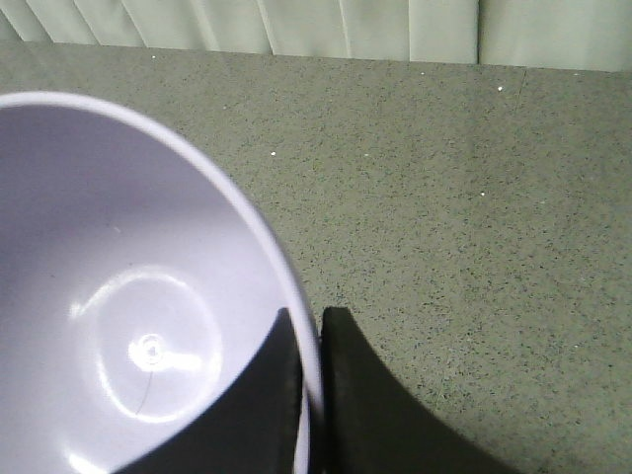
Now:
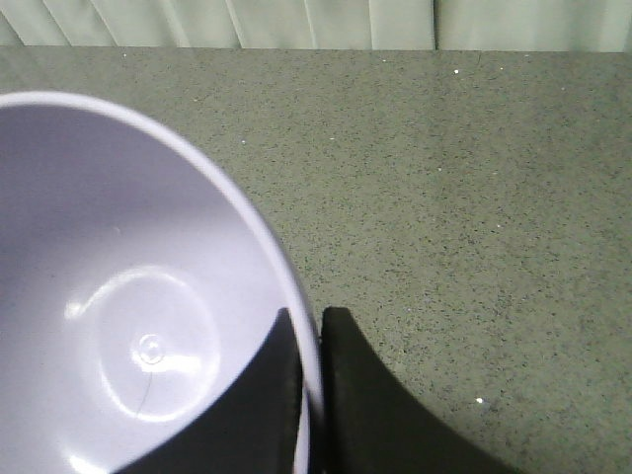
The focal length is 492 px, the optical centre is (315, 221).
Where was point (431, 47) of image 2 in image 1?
[472, 61]
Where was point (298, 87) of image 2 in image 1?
[332, 98]
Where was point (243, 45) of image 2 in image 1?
[274, 52]
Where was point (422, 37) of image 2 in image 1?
[463, 49]
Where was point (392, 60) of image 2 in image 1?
[431, 73]
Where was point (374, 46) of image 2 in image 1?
[412, 58]
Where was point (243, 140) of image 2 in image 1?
[273, 152]
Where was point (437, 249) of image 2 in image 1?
[481, 283]
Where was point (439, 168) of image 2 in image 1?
[483, 193]
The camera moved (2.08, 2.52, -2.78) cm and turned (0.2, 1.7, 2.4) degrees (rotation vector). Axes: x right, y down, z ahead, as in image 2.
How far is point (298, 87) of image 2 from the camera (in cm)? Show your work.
In image 1: (332, 98)
Lens distortion: small
With the camera's turn undone = (332, 98) rotated by (-0.2, -1.7, -2.4) degrees = (312, 100)
Shift in x = 312 − 298 = 14 px
Pixels from centre = 312 − 315 = -3 px
Depth = (focal length × move right − pixels from centre × move ahead) ÷ shift = (492 × 2.08 − (-3) × (-2.78)) ÷ 14 = (1023.36 − 8.34) ÷ 14 = 1015.02 ÷ 14 = 72.5 cm
